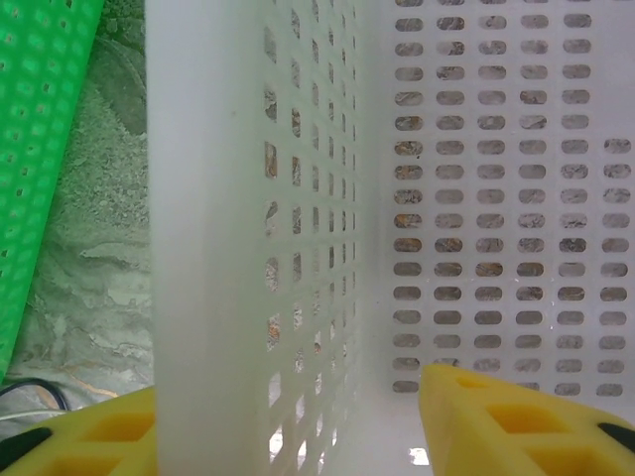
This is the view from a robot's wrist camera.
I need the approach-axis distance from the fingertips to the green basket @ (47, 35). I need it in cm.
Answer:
6.8 centimetres
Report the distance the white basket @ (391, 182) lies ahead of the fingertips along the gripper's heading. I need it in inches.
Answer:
3.0 inches
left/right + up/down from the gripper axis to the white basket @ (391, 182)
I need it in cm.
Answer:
2.8 centimetres to the right; 2.7 centimetres up
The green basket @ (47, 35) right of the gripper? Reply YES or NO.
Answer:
NO
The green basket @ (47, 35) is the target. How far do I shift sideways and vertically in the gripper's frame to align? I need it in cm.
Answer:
8.7 centimetres to the left; 7.8 centimetres up
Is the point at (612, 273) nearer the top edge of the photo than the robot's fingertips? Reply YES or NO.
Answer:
YES
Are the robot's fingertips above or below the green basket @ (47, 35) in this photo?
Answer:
below
